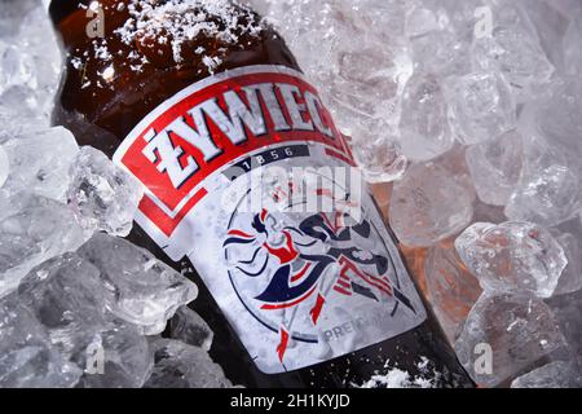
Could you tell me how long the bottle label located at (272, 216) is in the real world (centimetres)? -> 9.8 cm.
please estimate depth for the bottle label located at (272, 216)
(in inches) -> It's 14.5 in away.
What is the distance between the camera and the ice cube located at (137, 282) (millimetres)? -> About 359 mm.
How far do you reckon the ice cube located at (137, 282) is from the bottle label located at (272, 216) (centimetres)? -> My estimate is 4.6 cm.
